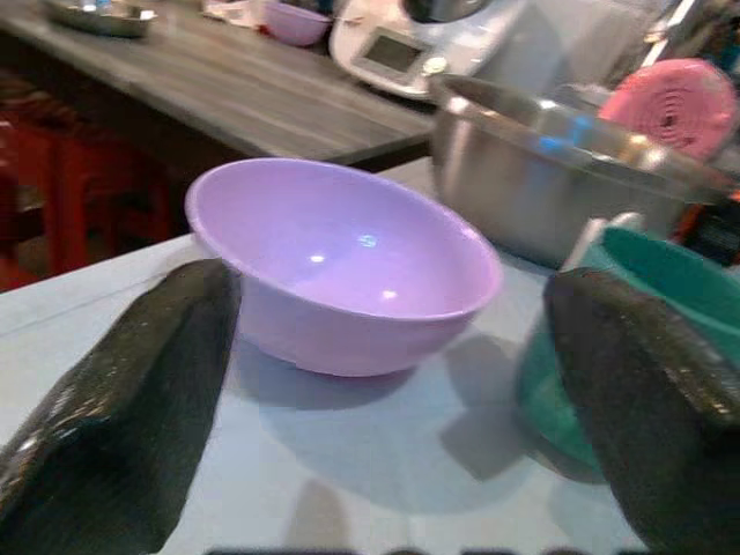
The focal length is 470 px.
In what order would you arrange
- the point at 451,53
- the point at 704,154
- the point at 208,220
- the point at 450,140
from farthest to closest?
1. the point at 451,53
2. the point at 704,154
3. the point at 450,140
4. the point at 208,220

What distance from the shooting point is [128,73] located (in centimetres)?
53.2

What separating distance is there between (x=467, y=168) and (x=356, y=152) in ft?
0.558

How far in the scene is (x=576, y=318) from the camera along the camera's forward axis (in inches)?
3.46

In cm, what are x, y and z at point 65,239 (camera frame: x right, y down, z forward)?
(-64.4, -6.4, 97.9)

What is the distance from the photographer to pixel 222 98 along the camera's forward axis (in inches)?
21.54

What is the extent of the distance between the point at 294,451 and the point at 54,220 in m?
1.019

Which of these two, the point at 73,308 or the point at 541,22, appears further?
the point at 541,22

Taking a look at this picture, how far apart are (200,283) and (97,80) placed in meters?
0.589

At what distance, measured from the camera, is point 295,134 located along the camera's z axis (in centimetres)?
50.9

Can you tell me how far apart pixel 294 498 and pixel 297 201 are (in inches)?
6.07

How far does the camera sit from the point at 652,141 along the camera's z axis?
1.645 ft

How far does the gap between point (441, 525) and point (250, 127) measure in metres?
0.426

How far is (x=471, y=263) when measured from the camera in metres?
0.235

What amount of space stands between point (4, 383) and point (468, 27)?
80.5cm

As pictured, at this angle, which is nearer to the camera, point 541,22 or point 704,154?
point 704,154

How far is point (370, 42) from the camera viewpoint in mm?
814

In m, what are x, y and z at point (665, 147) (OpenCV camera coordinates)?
(0.306, -0.129, 0.491)

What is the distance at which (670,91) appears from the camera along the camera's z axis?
52.2 cm

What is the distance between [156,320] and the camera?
0.068 m

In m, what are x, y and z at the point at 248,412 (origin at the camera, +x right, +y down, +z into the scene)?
(-0.051, 0.058, 0.192)

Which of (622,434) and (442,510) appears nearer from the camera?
(622,434)

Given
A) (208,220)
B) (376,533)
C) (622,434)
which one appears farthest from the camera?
(208,220)
